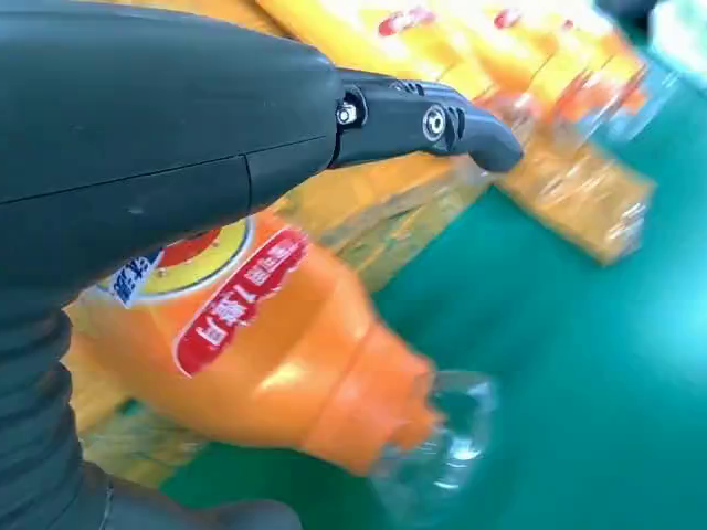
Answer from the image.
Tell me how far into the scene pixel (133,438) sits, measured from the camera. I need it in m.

About 0.176m.

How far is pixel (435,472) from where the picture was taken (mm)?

193mm or so.

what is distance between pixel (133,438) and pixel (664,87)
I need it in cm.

approx 58.4cm

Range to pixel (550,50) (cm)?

It's 30.1cm away.

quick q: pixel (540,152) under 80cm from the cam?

yes

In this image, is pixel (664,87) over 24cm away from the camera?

yes

